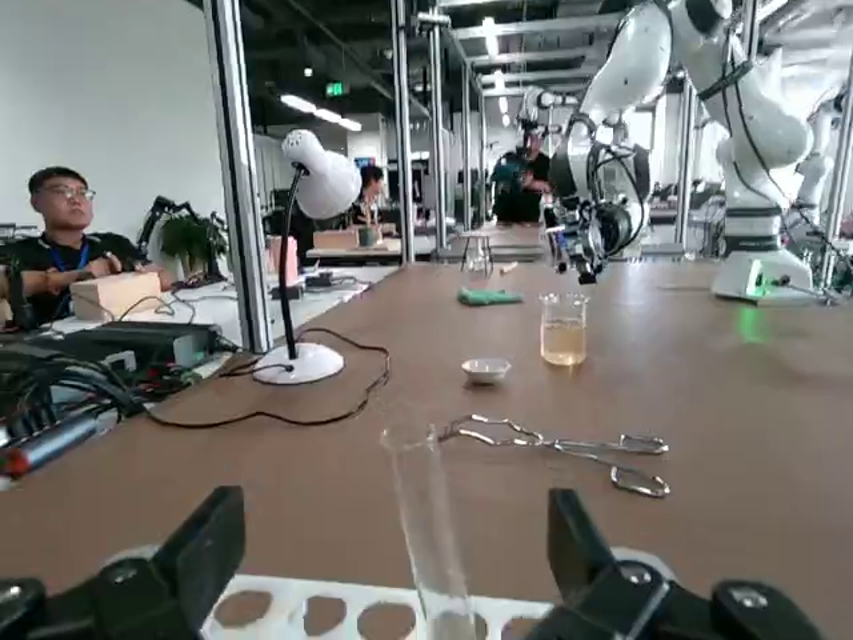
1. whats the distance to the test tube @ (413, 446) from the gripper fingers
About 2.6 centimeters.
